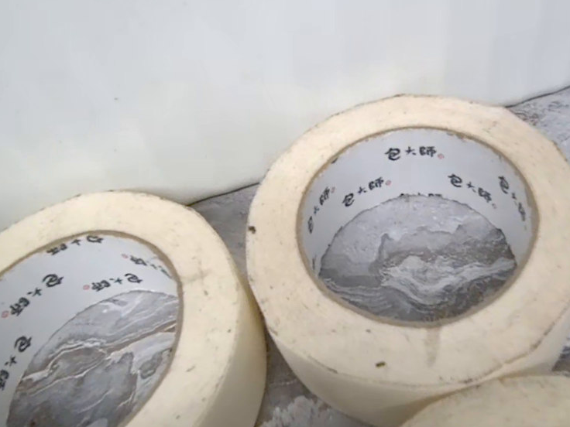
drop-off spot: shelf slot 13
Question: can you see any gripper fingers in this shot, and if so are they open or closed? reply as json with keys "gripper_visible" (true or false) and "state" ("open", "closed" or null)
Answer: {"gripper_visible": false, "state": null}

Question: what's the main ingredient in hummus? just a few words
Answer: chickpeas

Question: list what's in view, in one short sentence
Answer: there are three cream rolls of tape, one only partly in view, on a grey marbled surface with something plain white behind them.

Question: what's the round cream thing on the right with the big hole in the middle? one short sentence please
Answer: it's a roll of tape that looks like masking tape.

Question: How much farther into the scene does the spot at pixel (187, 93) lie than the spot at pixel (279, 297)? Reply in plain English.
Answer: Depth difference is 3.7 centimeters.

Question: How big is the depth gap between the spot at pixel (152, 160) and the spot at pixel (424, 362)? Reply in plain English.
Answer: Something like 8.1 centimeters.

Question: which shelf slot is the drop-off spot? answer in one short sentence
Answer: the drop-off spot is shelf slot 13.

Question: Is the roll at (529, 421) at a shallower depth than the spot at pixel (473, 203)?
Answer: Yes

